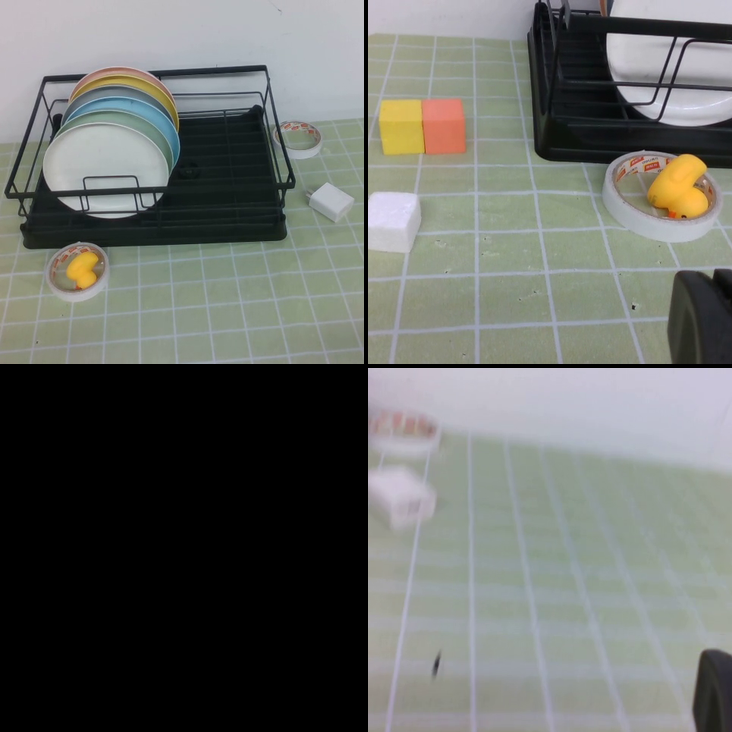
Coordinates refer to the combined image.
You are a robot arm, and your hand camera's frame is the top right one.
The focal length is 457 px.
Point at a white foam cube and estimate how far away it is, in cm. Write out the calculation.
Pixel: (389, 220)
Edges: (386, 251), (392, 192)
Span in the image = √((392 − 386)² + (251 − 192)²) = 59 px
Physical span ≈ 4.4 cm
Depth = focal length × physical span / span in the image = 457 × 4.4 / 59 = 34.1 cm
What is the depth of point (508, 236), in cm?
36.1
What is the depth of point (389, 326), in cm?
29.3
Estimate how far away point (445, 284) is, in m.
0.32
